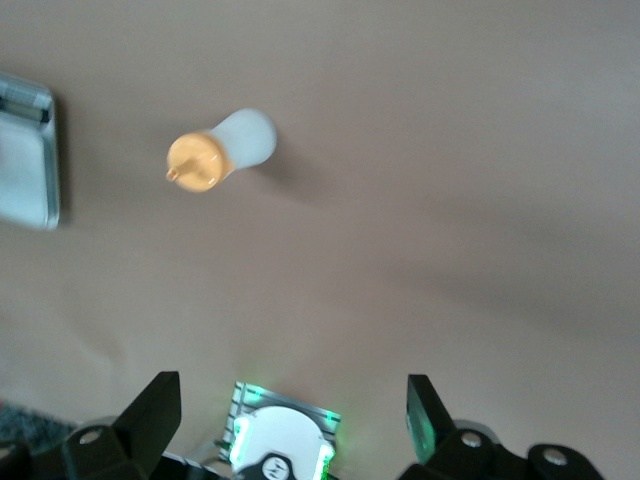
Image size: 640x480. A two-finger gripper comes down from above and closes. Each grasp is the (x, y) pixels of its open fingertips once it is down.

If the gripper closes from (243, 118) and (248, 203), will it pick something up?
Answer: No

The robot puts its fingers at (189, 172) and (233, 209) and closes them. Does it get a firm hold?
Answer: No

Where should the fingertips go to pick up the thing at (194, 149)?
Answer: [[193, 116], [195, 206]]

